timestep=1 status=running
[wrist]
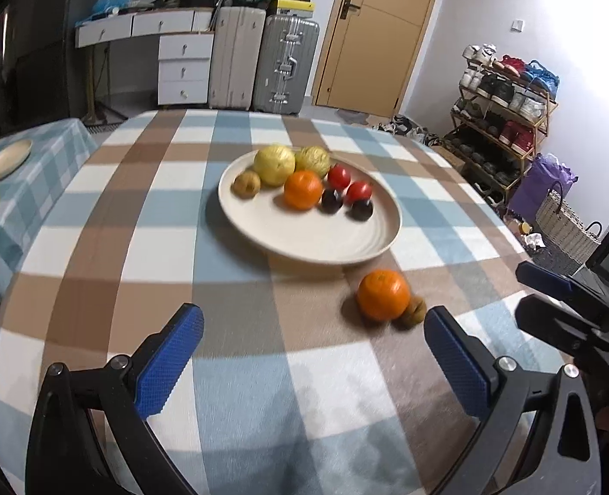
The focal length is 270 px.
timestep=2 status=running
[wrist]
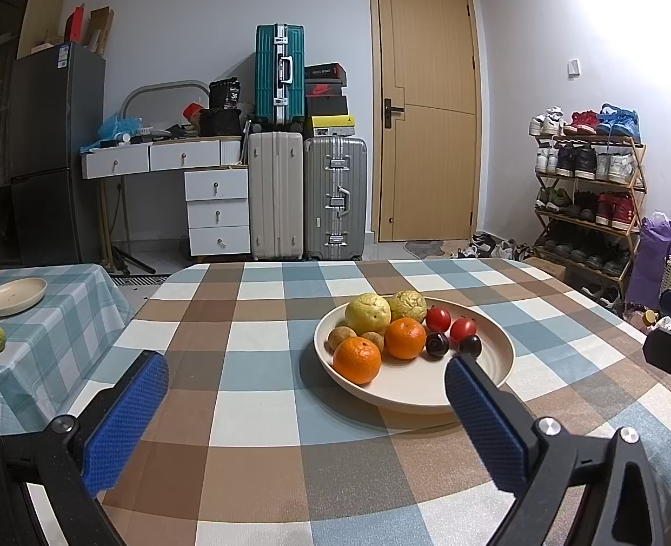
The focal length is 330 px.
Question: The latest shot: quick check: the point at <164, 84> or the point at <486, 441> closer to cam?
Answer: point at <486, 441>

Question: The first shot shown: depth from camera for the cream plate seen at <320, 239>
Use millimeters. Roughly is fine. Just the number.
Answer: 263

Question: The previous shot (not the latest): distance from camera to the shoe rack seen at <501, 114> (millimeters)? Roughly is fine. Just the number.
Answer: 1229

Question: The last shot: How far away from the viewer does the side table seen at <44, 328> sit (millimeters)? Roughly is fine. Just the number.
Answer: 452

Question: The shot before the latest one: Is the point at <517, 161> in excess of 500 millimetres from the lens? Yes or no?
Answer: Yes

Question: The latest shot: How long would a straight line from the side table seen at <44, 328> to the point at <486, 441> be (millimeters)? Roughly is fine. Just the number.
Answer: 709

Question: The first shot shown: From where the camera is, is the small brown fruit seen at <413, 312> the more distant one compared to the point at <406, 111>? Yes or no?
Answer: No

